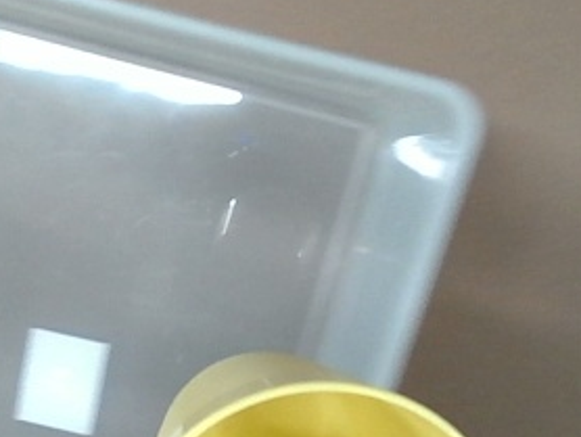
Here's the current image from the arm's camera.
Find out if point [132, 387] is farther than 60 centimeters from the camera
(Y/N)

N

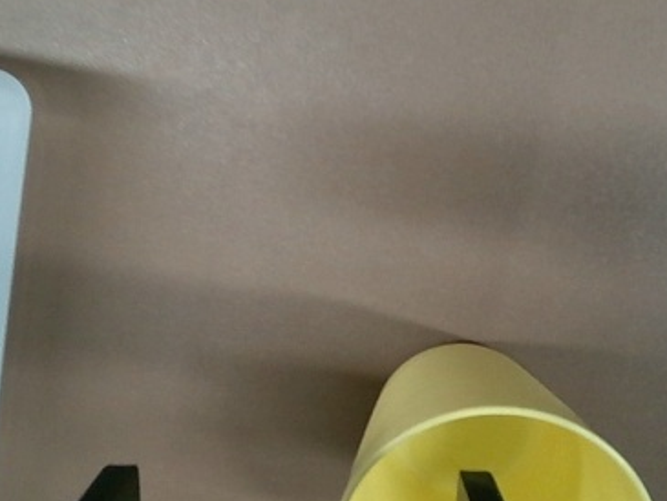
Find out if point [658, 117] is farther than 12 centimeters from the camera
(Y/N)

Y

